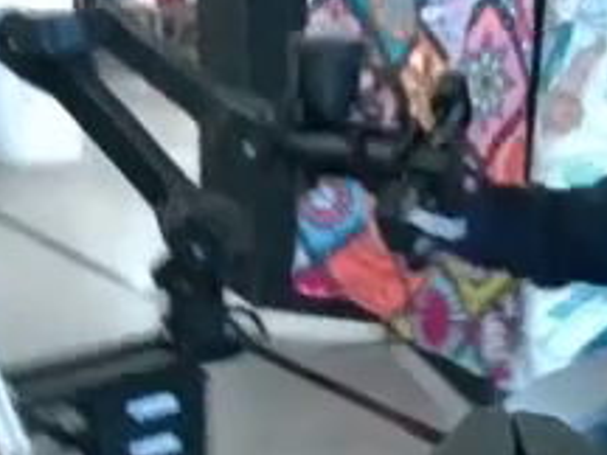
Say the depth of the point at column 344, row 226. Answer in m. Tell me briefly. About 3.09 m.
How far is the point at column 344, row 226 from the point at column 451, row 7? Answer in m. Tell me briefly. roughly 0.88 m
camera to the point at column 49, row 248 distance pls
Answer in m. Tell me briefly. Around 4.07 m.
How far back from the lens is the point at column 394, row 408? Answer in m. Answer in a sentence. The depth is 2.71 m.
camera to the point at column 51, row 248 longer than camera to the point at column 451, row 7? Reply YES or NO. YES.
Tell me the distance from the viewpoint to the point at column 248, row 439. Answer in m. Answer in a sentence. It's about 2.57 m away.
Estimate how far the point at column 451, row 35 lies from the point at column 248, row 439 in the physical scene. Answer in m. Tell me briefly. About 1.25 m, straight-line.
